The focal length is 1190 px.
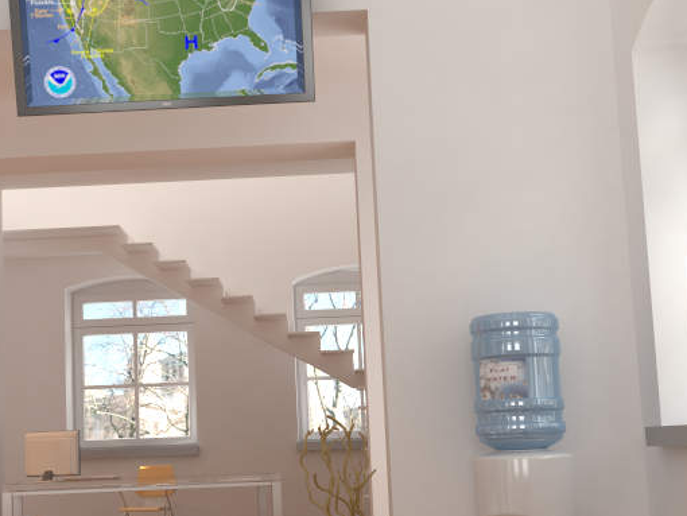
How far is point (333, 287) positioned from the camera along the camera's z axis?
12.2 meters

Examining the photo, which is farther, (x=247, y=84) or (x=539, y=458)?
(x=247, y=84)

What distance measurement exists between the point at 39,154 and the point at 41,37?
267 cm

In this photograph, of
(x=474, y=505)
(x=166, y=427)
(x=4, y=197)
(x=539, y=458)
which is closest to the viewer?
(x=539, y=458)

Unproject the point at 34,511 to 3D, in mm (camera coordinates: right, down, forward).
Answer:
(-3041, 2492, 11528)

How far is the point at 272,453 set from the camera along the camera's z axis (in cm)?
1164

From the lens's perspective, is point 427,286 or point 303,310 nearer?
point 427,286

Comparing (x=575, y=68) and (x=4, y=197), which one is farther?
(x=4, y=197)

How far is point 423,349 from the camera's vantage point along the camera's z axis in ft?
17.8

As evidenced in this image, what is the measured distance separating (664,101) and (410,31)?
120 centimetres

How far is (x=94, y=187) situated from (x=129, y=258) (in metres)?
1.17

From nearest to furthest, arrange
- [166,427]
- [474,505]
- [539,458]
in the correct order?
[539,458] → [474,505] → [166,427]

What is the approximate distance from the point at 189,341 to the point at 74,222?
5.49 ft

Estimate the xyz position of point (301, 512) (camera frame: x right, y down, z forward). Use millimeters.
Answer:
(-415, 2478, 11566)

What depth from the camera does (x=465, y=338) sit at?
543 cm

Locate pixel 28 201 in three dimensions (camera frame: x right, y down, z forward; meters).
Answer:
(-3.20, -0.58, 12.00)

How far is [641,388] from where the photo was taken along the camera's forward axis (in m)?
5.37

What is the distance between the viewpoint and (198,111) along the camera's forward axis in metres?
8.10

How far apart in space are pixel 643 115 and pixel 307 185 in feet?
22.9

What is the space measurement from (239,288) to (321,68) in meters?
4.48

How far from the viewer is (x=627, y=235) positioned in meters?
5.51

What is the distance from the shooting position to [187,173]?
34.5ft

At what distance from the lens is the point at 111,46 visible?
216 inches
